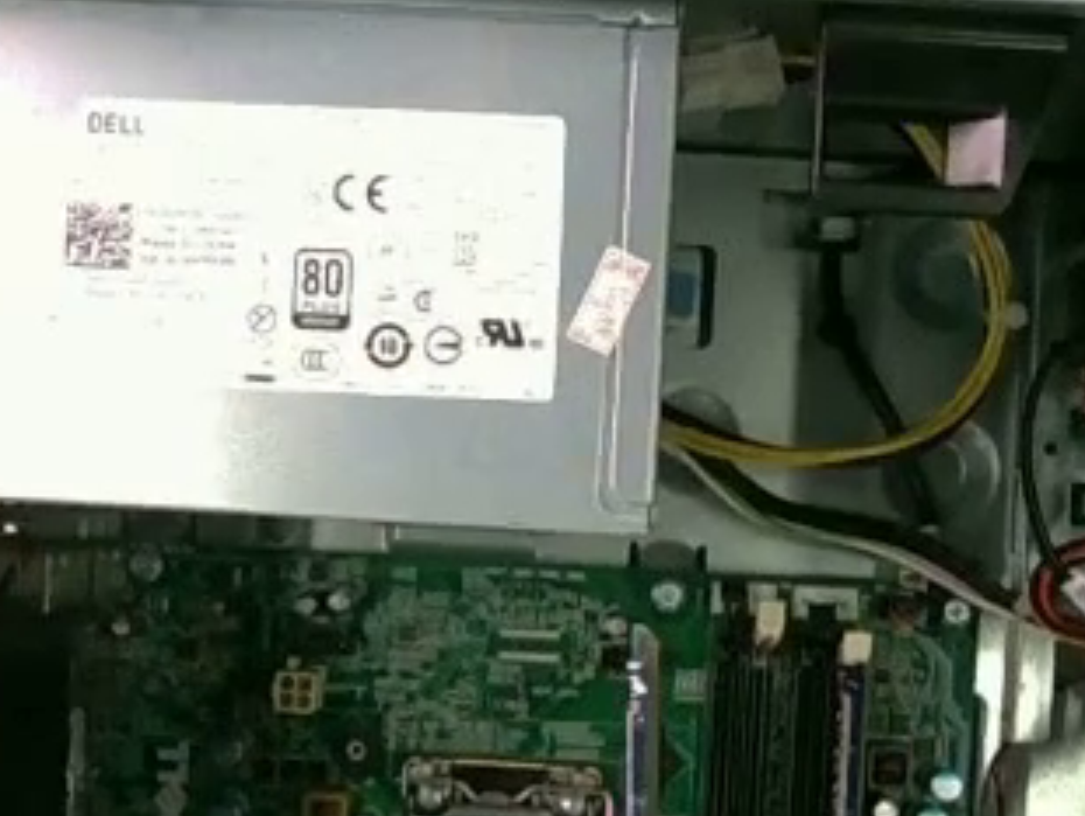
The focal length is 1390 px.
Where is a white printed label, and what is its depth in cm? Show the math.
Pixel: (309, 250)
Opposite edges: (61, 236), (557, 260)
Apparent size = √((557 - 61)² + (260 - 236)²) = 497 px
Physical size ≈ 7.5 cm
Depth = focal length · physical size / apparent size = 1390 · 7.5 / 497 = 21.0 cm
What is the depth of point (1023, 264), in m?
0.353
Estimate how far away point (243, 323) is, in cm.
20.8
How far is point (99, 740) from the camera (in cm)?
35.3
